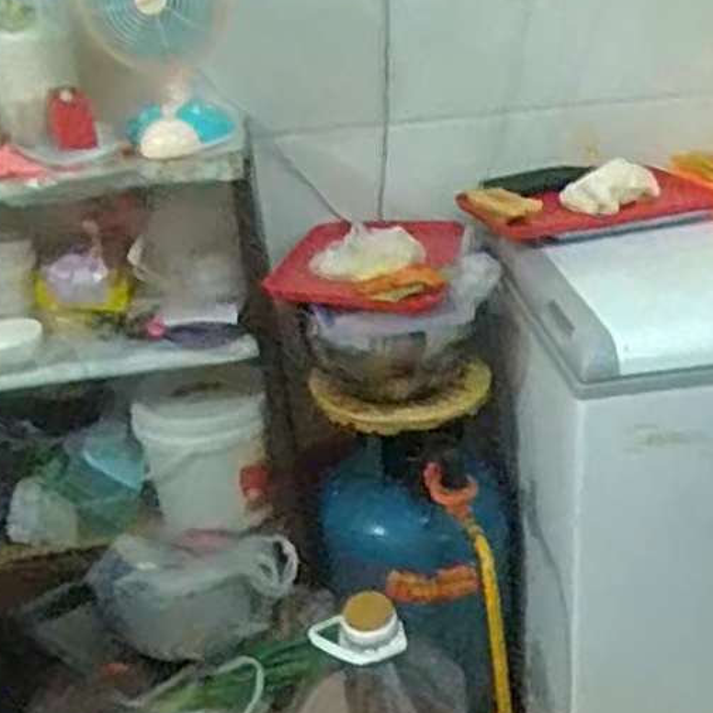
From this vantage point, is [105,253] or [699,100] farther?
[699,100]

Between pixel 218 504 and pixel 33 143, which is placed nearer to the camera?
pixel 33 143

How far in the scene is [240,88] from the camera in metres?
1.449

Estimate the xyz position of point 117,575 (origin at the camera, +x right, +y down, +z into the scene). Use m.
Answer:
(-0.353, 0.324, 1.484)

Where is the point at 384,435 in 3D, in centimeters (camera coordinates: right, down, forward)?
(4.1, 11.5, 144.2)

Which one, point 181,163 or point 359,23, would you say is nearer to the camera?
point 181,163

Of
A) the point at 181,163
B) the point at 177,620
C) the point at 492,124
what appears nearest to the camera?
the point at 181,163

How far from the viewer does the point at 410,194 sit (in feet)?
5.483

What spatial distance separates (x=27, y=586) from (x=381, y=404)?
792mm

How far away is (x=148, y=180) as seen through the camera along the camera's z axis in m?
1.272

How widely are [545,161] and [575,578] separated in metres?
0.713

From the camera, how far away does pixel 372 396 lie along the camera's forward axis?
1.396 meters

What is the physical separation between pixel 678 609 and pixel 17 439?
3.320ft

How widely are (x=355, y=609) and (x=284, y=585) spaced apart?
0.199m

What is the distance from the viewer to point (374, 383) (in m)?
1.375

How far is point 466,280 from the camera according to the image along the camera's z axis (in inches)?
56.53

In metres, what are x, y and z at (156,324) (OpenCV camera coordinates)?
(-0.308, -0.050, 1.524)

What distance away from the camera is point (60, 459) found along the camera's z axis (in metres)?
1.612

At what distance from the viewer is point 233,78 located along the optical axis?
4.674ft

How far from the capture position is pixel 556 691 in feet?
5.091

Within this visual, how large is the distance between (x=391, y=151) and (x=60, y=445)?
28.29 inches

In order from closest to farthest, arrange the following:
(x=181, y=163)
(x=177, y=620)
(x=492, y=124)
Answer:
(x=181, y=163), (x=177, y=620), (x=492, y=124)

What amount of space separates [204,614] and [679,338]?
2.603 ft
